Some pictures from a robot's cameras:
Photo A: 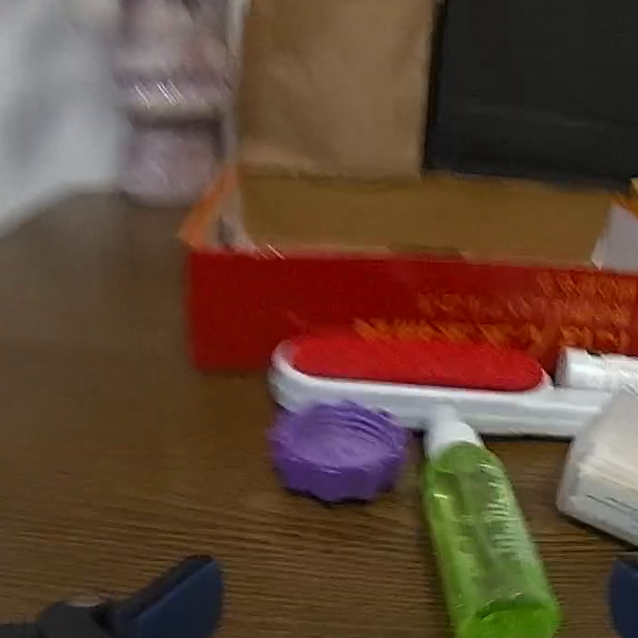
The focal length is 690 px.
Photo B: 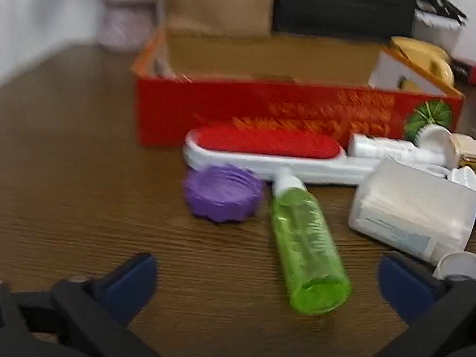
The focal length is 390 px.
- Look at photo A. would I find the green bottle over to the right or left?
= right
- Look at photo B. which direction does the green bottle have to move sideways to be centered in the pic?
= left
